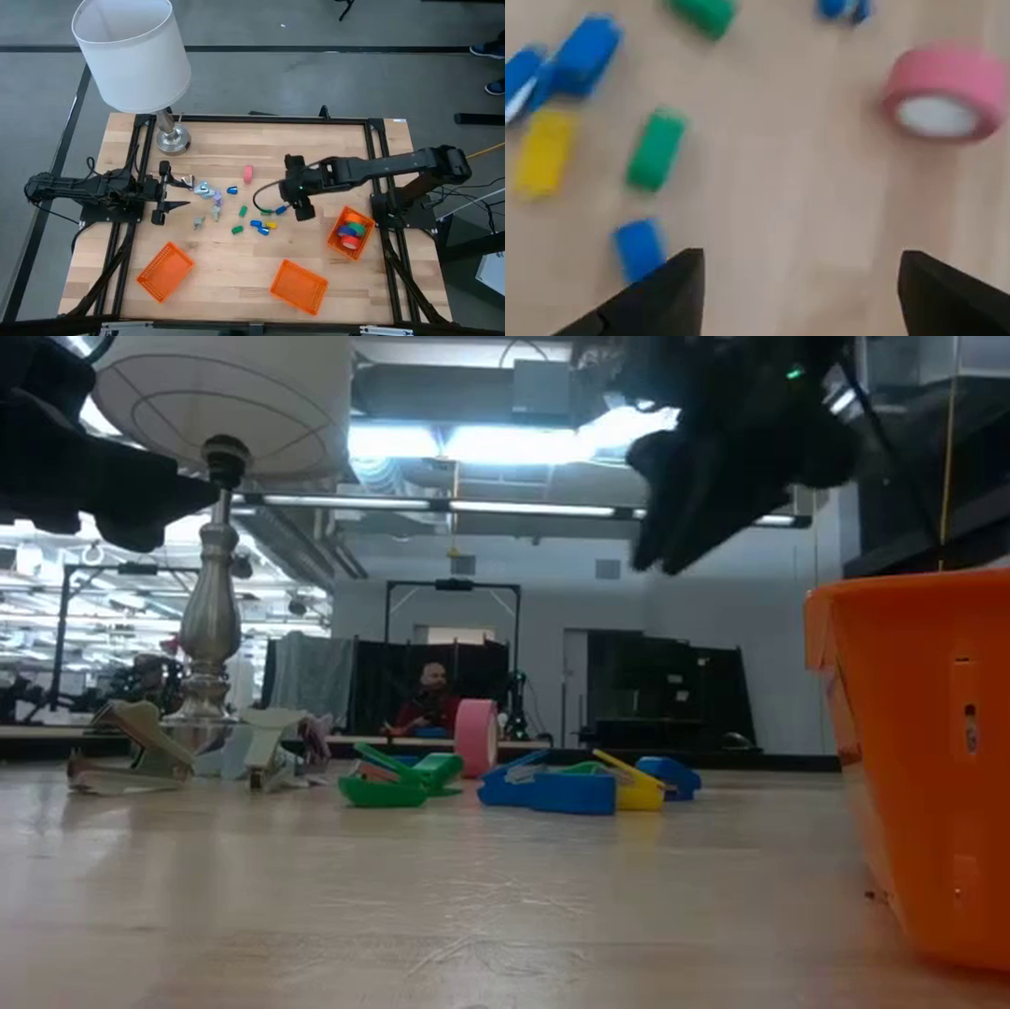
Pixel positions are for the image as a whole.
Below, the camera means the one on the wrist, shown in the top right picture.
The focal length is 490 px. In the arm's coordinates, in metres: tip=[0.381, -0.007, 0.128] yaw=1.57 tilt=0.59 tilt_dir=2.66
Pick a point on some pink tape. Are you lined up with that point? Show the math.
Pink tape: pixel (947, 90)
Spot straight below the gripper: (699, 272)
Gap right in the picture: about 0.106 m
Gap up in the picture: about 0.085 m
Picture right, in the arm's axes = (cos(yaw), sin(yaw)) = (cos(1.57), sin(1.57)) = (0.001, 1.000)
Picture up, in the arm's axes = (-sin(yaw), cos(yaw)) = (-1.000, 0.001)
Move = gap right * picture right + gap up * picture up = 0.106 * (0.001, 1.000) + 0.085 * (-1.000, 0.001) = (-0.085, 0.106) m
Target = tip + move = (0.381, -0.007) + (-0.085, 0.106) = (0.296, 0.099) m
Length of the move = sqrt((-0.085)^2 + 0.106^2) = 0.136 m
Lined up (within 0.02 m)? 0.136 >= 0.02, so no
